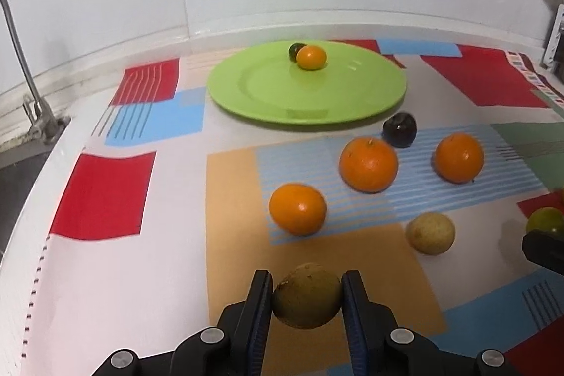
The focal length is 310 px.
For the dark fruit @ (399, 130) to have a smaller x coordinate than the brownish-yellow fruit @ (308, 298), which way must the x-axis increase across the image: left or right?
left

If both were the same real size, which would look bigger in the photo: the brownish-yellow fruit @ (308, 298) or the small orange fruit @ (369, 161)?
the brownish-yellow fruit

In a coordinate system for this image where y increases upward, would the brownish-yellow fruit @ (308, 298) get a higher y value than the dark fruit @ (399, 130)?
no

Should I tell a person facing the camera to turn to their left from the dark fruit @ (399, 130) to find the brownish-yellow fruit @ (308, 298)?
no

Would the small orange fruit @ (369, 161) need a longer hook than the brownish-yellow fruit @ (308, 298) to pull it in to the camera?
yes

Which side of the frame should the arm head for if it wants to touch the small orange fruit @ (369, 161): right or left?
right

